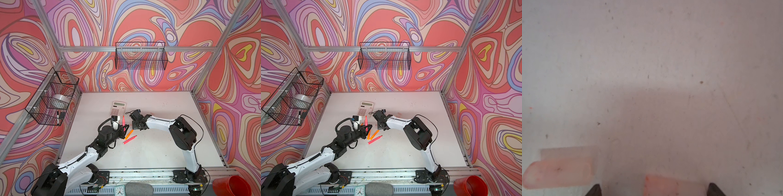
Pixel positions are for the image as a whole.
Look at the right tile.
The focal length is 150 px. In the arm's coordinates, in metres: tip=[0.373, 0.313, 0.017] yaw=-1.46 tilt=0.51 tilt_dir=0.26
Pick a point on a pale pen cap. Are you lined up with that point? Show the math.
Pale pen cap: pixel (673, 195)
Spot straight below the gripper: (650, 188)
Gap right in the picture ≈ 0.015 m
Gap up in the picture ≈ -0.005 m
Picture right, in the arm's axes = (cos(yaw), sin(yaw)) = (cos(-1.46), sin(-1.46)) = (0.111, -0.994)
Picture up, in the arm's axes = (-sin(yaw), cos(yaw)) = (0.994, 0.111)
Move = gap right × picture right + gap up × picture up = 0.015 × (0.111, -0.994) + (-0.005) × (0.994, 0.111) = (-0.003, -0.015) m
Target = tip + move = (0.373, 0.313) + (-0.003, -0.015) = (0.370, 0.298) m
Distance to move = √((-0.003)² + (-0.015)²) = 0.015 m
Lined up (within 0.02 m)? 0.015 < 0.02, so yes
